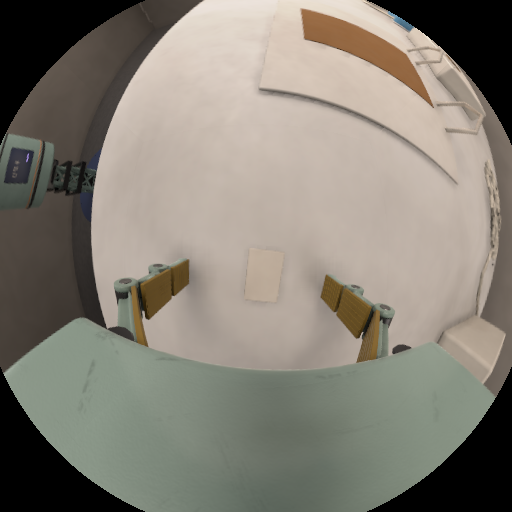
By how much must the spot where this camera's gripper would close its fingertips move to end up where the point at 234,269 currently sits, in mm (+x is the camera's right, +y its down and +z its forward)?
(-29, -12, 15)

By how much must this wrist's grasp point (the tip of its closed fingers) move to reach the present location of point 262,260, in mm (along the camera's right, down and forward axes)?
(7, -24, 10)

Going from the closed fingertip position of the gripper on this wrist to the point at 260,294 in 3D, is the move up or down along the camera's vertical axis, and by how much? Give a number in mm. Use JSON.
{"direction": "down", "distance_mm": 21}

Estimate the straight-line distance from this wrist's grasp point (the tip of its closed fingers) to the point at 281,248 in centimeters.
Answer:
5.0

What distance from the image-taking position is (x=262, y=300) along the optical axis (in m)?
0.218

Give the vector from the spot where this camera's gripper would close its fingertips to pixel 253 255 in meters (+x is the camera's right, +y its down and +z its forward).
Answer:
(-0.004, -0.030, 0.008)

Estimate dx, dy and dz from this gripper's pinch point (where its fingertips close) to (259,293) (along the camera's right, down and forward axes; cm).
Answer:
(0.3, 2.0, 1.8)

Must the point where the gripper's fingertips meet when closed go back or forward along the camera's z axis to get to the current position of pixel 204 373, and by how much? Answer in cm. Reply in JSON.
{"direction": "back", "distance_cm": 17.3}

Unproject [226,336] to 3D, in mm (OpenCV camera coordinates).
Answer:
(-45, 123, 234)

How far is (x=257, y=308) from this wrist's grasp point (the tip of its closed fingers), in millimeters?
50

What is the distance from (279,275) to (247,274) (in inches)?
1.60

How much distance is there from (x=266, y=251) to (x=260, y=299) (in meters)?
0.065

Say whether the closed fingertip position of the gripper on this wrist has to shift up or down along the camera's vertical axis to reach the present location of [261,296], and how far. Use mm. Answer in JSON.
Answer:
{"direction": "down", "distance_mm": 24}

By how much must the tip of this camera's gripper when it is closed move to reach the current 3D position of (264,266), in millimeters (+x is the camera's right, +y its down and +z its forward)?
(9, -16, 11)

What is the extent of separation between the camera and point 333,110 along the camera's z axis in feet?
0.545

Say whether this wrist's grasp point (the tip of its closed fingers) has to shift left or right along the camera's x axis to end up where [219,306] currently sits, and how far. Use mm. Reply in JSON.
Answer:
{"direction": "left", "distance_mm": 52}

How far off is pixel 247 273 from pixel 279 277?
41mm

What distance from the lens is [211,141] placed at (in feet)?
0.590

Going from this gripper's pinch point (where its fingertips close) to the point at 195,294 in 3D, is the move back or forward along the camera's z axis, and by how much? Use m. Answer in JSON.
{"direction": "forward", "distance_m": 0.022}

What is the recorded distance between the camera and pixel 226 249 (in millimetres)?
208
